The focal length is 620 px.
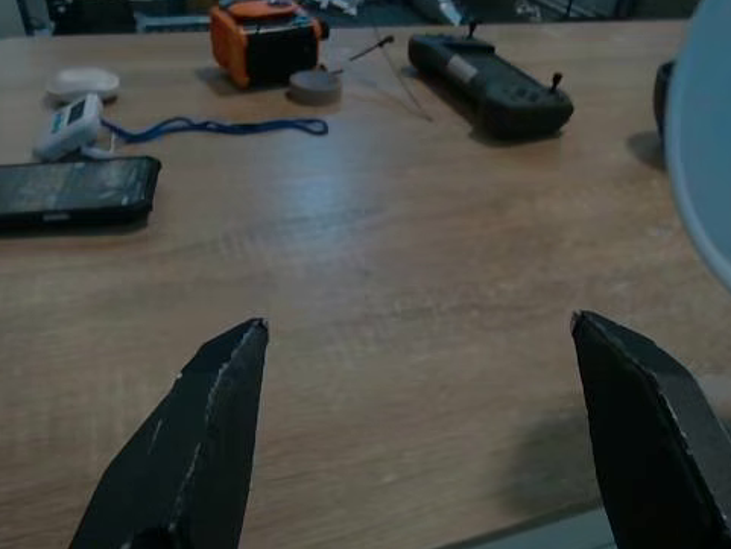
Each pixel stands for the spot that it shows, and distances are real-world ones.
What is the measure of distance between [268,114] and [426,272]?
25.8 centimetres

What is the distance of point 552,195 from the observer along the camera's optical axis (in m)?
0.47

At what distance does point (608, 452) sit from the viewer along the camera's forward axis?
3.64 inches

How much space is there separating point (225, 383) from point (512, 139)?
19.56 inches

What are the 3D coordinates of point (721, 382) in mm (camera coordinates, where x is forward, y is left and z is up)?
(320, -184, -56)

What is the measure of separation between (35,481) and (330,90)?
1.395 feet

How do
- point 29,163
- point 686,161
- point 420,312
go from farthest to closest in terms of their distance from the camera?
point 29,163 → point 420,312 → point 686,161

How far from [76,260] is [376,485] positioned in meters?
0.23

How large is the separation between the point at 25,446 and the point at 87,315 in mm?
86

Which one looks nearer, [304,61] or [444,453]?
[444,453]

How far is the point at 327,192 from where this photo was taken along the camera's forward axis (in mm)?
452

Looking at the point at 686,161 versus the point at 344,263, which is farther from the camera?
the point at 344,263

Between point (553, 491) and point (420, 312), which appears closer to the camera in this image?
point (553, 491)

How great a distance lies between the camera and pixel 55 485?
0.26 m

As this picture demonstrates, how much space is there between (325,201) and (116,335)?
17.6 centimetres

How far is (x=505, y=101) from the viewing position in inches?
20.44

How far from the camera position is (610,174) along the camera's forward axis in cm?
50.4

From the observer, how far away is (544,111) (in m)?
0.53

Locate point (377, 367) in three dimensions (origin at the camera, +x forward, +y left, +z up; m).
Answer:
(0.317, -0.007, -0.046)

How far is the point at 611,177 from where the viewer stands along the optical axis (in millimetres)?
502

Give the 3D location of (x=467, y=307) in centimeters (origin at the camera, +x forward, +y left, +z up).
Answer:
(35.7, -5.9, -1.9)

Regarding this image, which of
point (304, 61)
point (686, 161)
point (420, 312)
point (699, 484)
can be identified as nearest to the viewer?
point (699, 484)

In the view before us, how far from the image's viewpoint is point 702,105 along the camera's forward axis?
0.23m
